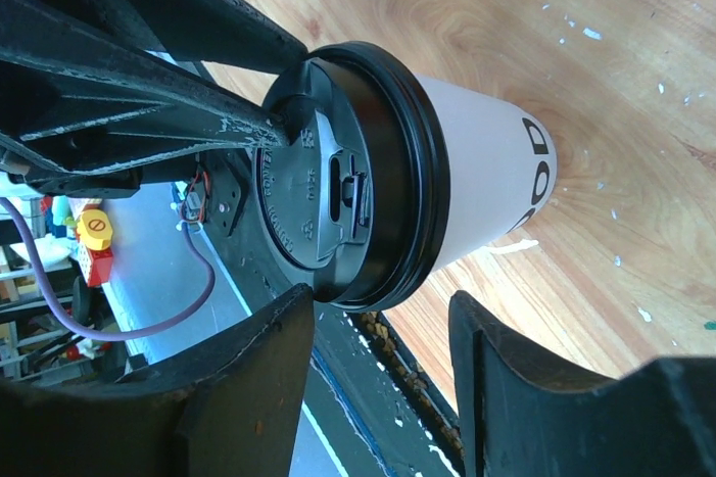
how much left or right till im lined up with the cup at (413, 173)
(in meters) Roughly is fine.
I'd say 0.01 meters to the right.
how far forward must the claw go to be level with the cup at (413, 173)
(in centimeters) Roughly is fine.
Estimated 1 centimeter.
